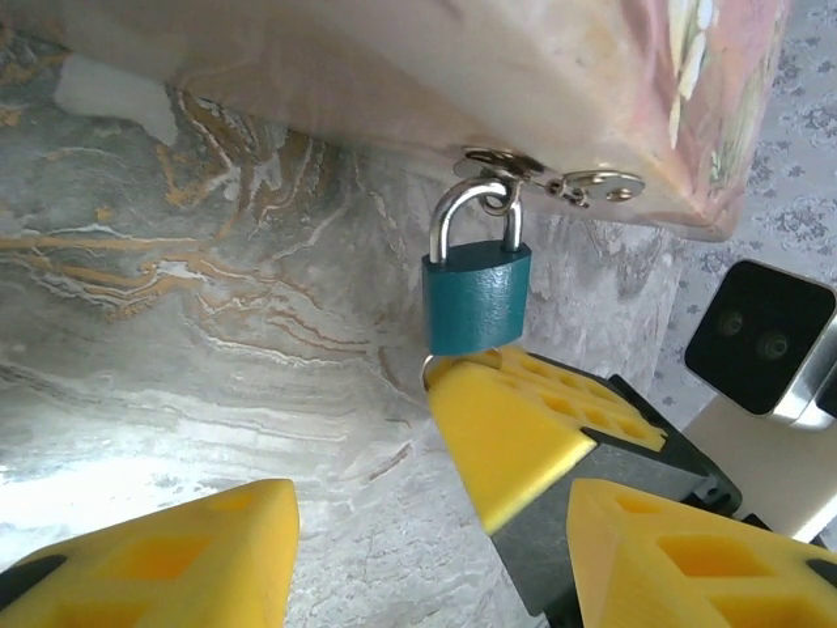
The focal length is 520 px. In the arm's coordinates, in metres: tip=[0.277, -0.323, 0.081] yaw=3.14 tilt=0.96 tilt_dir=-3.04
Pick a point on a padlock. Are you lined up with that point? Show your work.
Padlock: at (476, 301)
Where the gripper would land if lowered vertically: (219, 402)
Offset right in the image ≈ 0.034 m
Offset up in the image ≈ 0.027 m
Image right, in the arm's axes = (cos(yaw), sin(yaw)) = (cos(3.14), sin(3.14)) = (-1.000, 0.002)
Image up, in the arm's axes = (-sin(yaw), cos(yaw)) = (-0.002, -1.000)
Move = offset right · image right + offset up · image up = 0.034 · (-1.000, 0.002) + 0.027 · (-0.002, -1.000) = (-0.034, -0.027) m
New position = tip + move = (0.277, -0.323) + (-0.034, -0.027) = (0.243, -0.350) m
Length of the move = √((-0.034)² + (-0.027)²) = 0.043 m
Lined up (within 0.02 m)? 0.043 ≥ 0.02, so no
